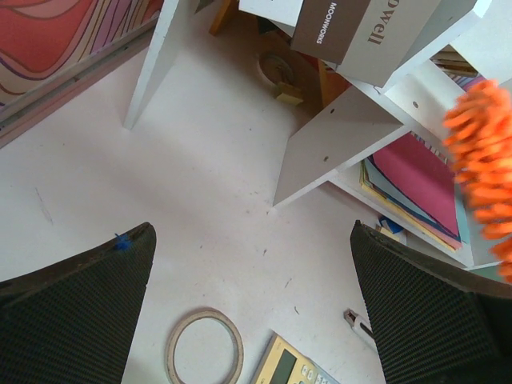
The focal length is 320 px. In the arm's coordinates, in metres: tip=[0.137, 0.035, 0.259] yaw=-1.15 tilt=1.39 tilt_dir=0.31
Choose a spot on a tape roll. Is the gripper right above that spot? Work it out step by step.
Tape roll: at (203, 314)
Spot straight below the gripper: (134, 301)
Error right in the image: about 0.080 m
Error up in the image: about -0.009 m
Image right, in the arm's axes = (cos(yaw), sin(yaw)) = (cos(-1.15), sin(-1.15)) = (0.408, -0.913)
Image up, in the arm's axes = (-sin(yaw), cos(yaw)) = (0.913, 0.408)
Move = error right * image right + error up * image up = 0.080 * (0.408, -0.913) + (-0.009) * (0.913, 0.408) = (0.024, -0.077) m
Target = tip + move = (0.137, 0.035) + (0.024, -0.077) = (0.161, -0.042) m
Distance to move = sqrt(0.024^2 + (-0.077)^2) = 0.081 m
Lined up (within 0.02 m)? 0.081 >= 0.02, so no
